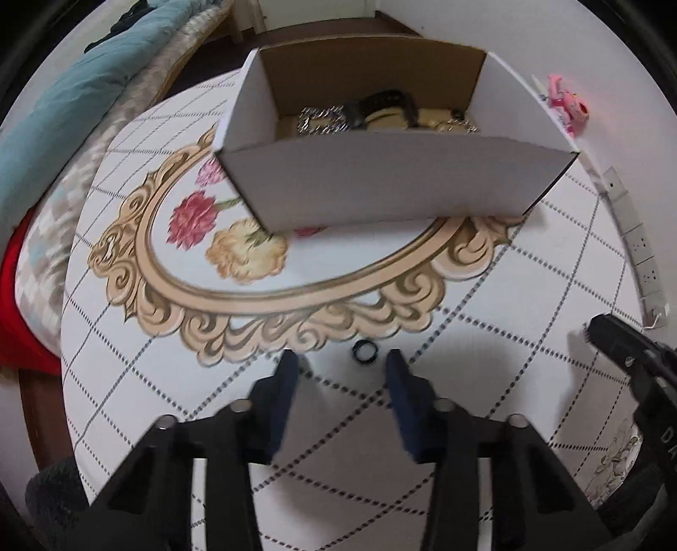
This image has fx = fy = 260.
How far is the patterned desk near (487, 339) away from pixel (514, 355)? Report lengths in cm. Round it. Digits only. 2
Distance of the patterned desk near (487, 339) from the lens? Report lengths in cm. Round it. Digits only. 12
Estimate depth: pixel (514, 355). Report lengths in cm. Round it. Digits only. 12
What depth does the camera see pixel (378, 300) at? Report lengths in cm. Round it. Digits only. 13
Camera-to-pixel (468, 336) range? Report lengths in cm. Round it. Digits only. 12
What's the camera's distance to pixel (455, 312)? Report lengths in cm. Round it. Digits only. 13
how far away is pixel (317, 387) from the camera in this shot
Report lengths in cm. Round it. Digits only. 12
